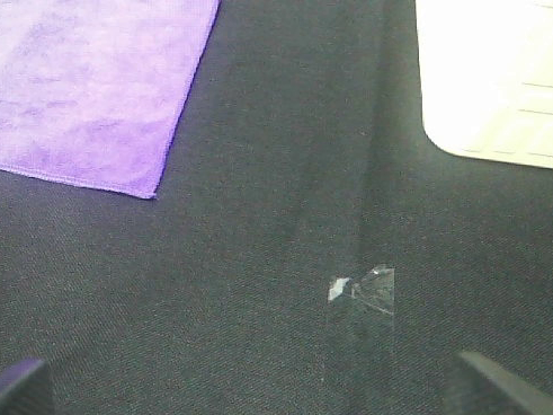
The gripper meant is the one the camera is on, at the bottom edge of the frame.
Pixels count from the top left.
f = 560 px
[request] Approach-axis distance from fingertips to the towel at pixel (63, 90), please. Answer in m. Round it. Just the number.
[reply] 0.41
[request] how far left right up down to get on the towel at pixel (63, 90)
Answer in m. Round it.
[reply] left by 0.15; up by 0.03
